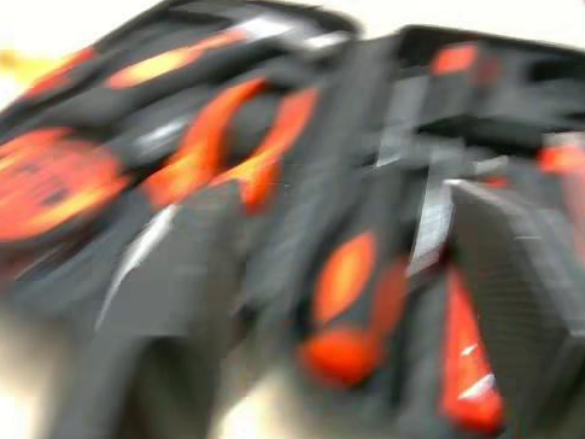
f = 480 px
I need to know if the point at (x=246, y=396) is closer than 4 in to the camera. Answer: Nope.
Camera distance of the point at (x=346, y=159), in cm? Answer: Estimated at 19.7 cm.
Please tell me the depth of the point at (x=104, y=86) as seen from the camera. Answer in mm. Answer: The point at (x=104, y=86) sits about 233 mm away.
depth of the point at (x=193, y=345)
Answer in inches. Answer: Around 2.5 in.
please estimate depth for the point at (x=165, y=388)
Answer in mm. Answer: I'd estimate 68 mm.
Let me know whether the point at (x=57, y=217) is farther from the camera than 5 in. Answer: Yep.
